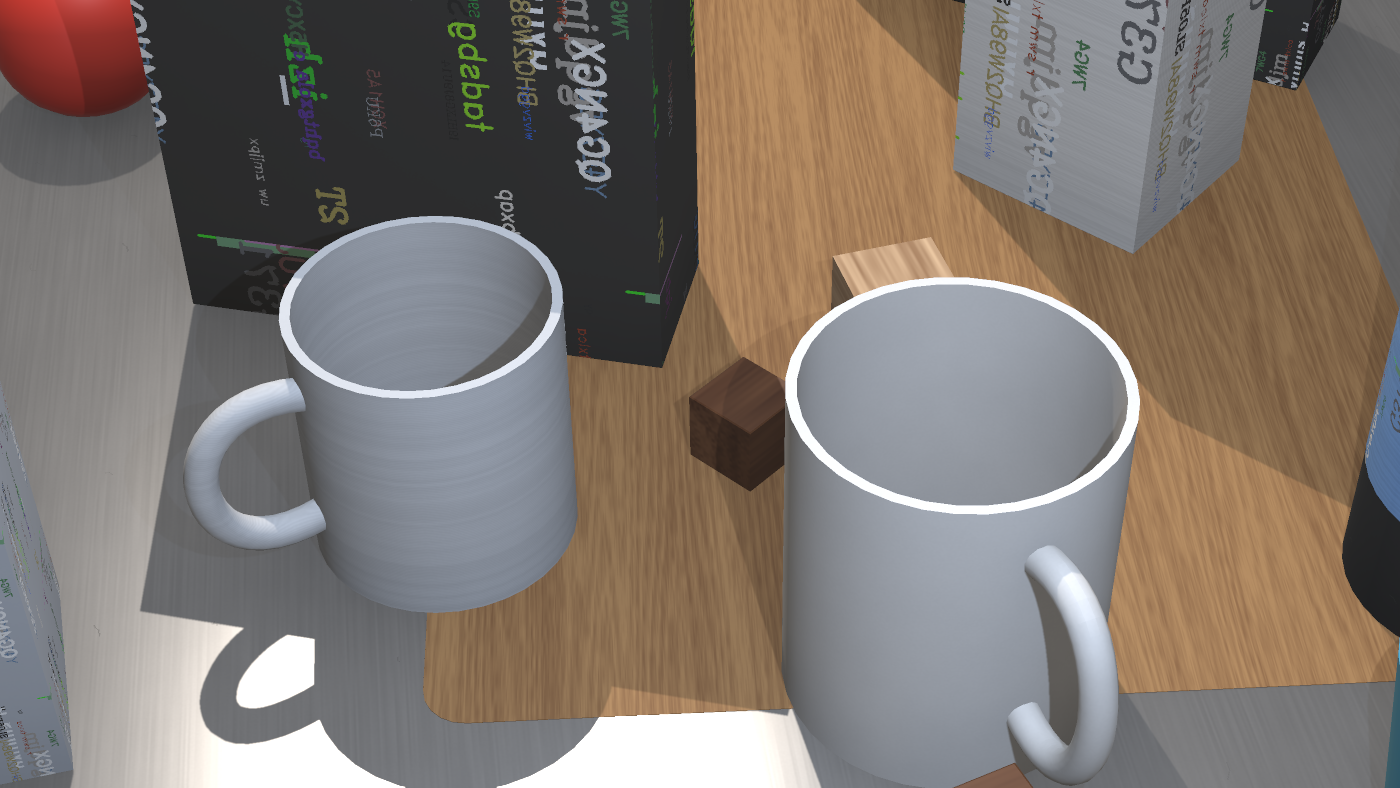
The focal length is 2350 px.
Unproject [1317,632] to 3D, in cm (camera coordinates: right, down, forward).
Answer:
(17.9, 6.9, 67.9)

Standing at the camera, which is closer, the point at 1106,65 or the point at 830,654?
the point at 830,654

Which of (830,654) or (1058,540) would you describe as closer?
(1058,540)

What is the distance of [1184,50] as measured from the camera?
0.765 meters

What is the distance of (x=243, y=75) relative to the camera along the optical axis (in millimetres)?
724

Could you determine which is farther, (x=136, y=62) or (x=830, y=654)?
(x=136, y=62)

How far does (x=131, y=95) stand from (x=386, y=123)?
177mm

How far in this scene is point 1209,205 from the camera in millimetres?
828

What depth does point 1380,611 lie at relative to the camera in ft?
2.228

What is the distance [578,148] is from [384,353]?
86mm

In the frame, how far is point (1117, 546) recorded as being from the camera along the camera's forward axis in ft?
2.025

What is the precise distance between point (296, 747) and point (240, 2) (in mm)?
223

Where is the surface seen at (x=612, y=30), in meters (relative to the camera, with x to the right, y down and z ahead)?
(-0.025, -0.106, 0.682)

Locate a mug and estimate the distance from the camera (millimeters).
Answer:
(947,590), 586 millimeters

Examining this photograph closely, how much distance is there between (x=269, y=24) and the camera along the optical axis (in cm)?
70.8

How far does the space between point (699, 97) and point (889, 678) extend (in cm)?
32.9

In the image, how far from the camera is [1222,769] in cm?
64.3

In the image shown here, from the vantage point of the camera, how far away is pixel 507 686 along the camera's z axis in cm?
66.8
